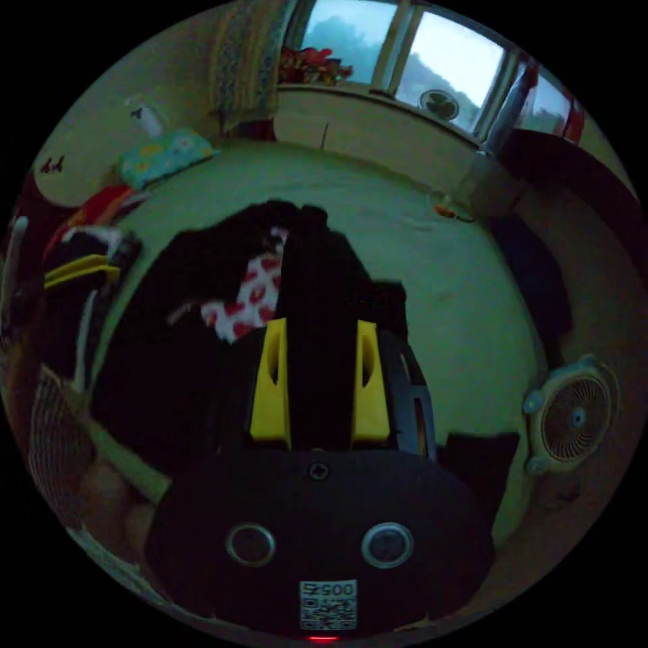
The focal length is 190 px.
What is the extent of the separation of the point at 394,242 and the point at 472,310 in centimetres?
35.3

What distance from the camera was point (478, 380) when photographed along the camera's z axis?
40.2 centimetres

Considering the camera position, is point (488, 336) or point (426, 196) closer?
point (488, 336)

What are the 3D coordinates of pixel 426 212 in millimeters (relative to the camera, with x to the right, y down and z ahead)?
(528, -608, 805)

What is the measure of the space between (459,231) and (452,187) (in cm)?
63.2

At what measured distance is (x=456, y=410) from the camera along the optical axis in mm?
357

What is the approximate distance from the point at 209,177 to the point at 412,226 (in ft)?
3.364

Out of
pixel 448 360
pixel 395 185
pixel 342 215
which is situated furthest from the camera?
pixel 395 185

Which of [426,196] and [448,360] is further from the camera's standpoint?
[426,196]

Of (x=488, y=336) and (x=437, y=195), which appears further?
(x=437, y=195)

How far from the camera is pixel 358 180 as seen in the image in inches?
33.28

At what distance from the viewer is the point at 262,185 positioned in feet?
2.146

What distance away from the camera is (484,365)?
42.6 centimetres

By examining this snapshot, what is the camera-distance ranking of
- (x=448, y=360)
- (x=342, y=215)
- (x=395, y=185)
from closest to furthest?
(x=448, y=360)
(x=342, y=215)
(x=395, y=185)

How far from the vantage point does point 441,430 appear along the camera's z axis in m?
0.332

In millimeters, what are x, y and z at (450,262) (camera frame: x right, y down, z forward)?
(480, -255, 616)

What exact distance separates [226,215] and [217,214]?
38 mm

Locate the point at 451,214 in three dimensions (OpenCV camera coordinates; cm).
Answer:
(73.2, -66.6, 84.9)

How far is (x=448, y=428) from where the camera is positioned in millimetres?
336

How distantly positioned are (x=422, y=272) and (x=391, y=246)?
136mm

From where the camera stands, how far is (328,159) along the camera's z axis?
97.7cm

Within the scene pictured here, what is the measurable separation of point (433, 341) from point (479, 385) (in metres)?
0.187

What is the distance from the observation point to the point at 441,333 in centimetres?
44.8
